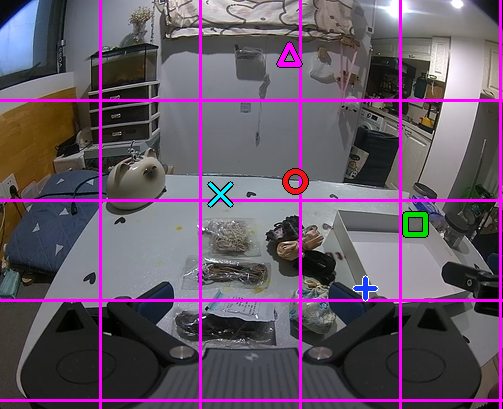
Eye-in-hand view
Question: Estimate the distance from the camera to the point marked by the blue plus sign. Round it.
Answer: 38 cm

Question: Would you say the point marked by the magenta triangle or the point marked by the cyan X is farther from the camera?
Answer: the point marked by the magenta triangle

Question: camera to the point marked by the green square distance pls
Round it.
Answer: 56 cm

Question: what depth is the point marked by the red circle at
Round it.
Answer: 74 cm

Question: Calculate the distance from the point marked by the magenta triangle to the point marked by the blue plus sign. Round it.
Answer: 117 cm

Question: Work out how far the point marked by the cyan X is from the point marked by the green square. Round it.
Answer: 58 cm

